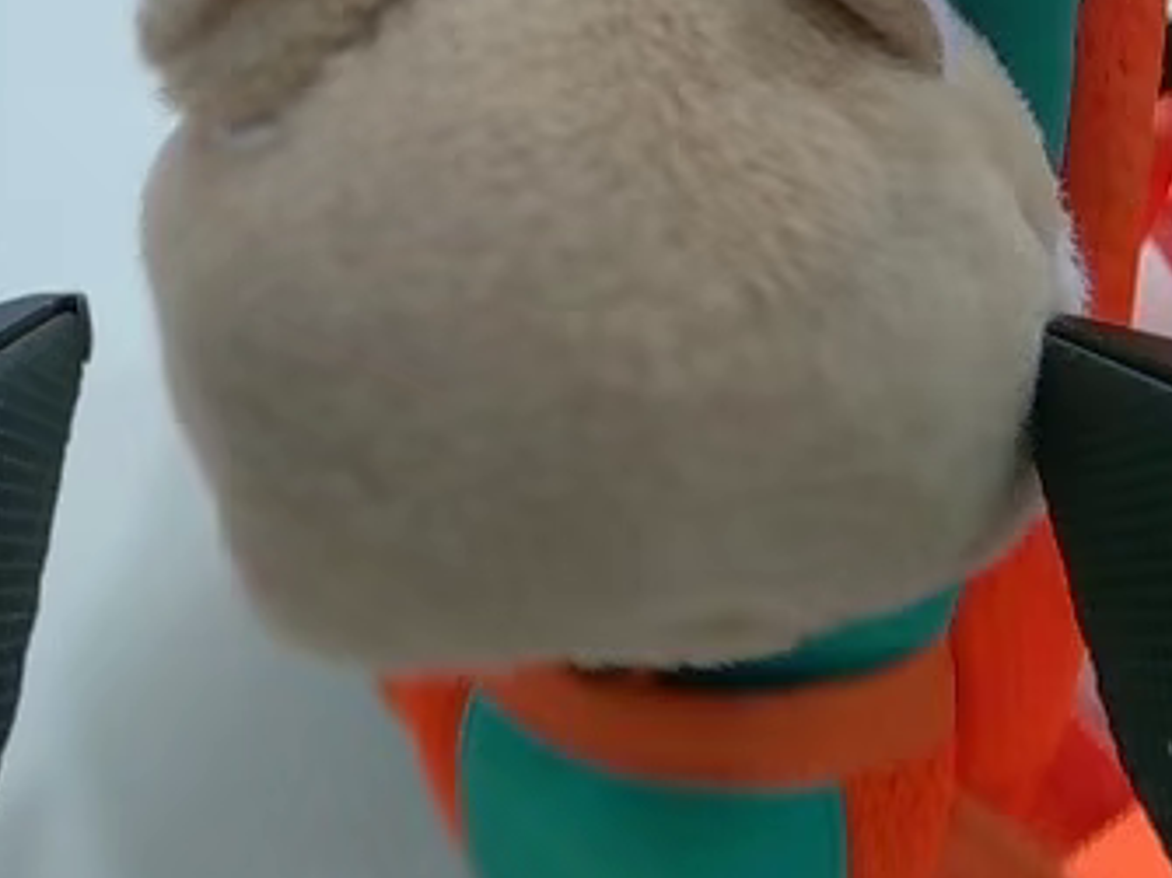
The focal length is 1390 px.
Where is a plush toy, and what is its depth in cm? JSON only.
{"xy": [613, 257], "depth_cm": 9.0}
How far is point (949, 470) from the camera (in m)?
0.095
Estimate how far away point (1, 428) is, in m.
0.092
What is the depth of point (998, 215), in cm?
9.5
